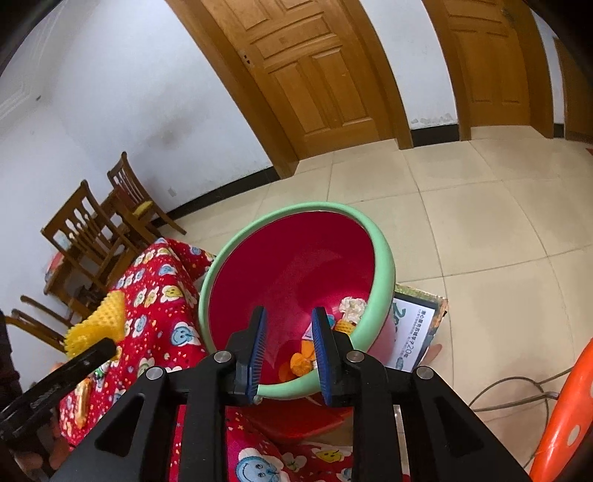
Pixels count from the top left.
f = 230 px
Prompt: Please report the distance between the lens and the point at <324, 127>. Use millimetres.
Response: 1470 mm

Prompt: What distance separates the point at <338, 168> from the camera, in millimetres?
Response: 1398 mm

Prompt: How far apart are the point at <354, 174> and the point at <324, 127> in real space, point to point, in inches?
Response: 19.6 in

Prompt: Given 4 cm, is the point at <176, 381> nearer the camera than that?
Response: no

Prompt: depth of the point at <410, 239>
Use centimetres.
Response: 81.9 cm

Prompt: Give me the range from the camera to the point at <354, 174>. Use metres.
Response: 1.282 m

